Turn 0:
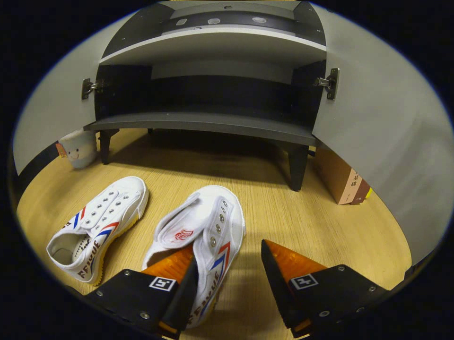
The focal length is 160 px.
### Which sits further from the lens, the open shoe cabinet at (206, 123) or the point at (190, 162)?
The point at (190, 162).

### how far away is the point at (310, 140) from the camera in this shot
205 mm.

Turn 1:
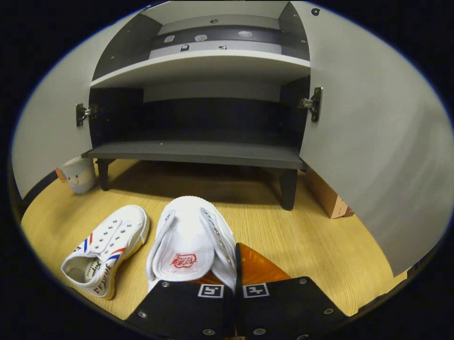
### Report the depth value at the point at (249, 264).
94 mm.

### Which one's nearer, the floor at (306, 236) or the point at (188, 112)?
The floor at (306, 236).

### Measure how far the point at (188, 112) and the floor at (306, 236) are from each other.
509 mm.

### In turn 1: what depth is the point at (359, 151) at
102 mm.

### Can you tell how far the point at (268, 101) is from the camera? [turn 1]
434 mm.

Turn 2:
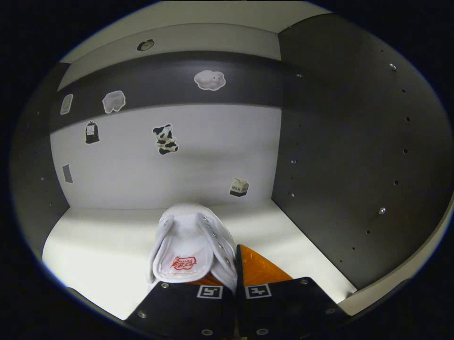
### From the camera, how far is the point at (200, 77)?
193 mm.

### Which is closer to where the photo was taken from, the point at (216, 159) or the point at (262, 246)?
The point at (262, 246).

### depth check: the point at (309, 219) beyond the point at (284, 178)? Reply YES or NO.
NO.

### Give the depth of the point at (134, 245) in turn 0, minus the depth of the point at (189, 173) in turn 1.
-273 mm.

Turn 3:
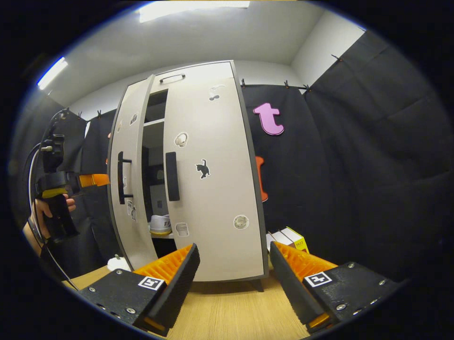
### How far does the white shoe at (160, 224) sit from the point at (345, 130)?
1054 mm.

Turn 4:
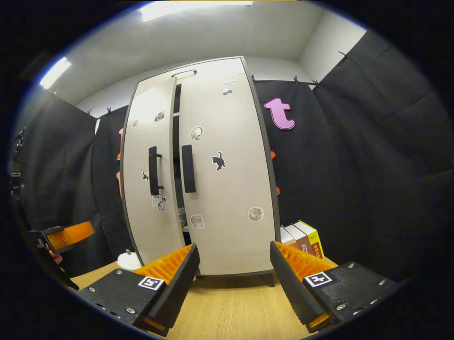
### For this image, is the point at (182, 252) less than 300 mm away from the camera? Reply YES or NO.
YES.

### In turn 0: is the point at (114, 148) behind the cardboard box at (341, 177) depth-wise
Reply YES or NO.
YES.

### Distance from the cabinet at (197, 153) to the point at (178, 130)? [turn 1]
227 mm.

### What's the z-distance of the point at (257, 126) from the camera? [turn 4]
433 mm.

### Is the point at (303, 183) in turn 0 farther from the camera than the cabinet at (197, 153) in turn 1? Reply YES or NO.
YES.

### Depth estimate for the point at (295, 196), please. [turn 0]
271 mm.

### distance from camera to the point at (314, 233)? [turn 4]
370 mm.

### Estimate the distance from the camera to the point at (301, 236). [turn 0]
191 mm.

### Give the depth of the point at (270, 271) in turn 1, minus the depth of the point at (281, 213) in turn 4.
-717 mm.

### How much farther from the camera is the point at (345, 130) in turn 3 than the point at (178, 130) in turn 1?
235 mm.

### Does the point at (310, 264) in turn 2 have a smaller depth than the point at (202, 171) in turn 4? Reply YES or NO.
YES.

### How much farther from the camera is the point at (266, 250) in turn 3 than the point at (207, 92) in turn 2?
170 mm.

